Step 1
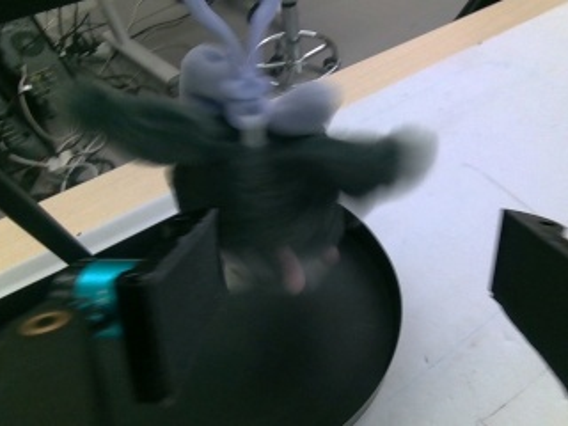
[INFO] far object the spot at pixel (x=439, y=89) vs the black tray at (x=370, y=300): the spot at pixel (x=439, y=89)
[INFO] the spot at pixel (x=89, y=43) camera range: 168.1 centimeters
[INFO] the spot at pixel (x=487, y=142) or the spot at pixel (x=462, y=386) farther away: the spot at pixel (x=487, y=142)
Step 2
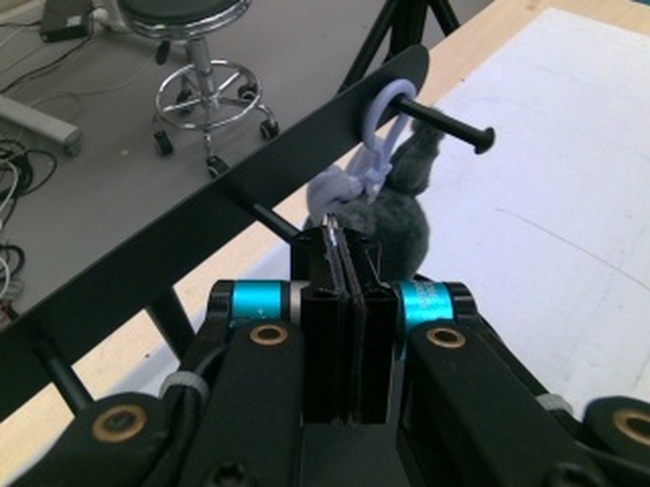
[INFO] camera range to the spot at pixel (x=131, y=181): 127.2 centimeters
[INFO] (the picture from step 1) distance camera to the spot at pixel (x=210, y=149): 14.4 centimeters
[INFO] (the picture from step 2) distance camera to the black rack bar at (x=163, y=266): 12.2 centimeters
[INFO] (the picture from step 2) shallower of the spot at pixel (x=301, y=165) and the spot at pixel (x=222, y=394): the spot at pixel (x=222, y=394)
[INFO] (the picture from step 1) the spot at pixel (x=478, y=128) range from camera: 30.4 centimeters
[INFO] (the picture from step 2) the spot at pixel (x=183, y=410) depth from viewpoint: 6.2 centimeters
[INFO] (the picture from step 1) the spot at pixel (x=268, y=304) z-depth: 23.9 centimeters
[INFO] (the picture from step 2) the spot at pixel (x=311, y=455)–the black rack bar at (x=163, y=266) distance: 18.6 centimeters
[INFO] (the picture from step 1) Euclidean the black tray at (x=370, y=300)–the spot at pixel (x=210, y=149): 13.8 centimeters
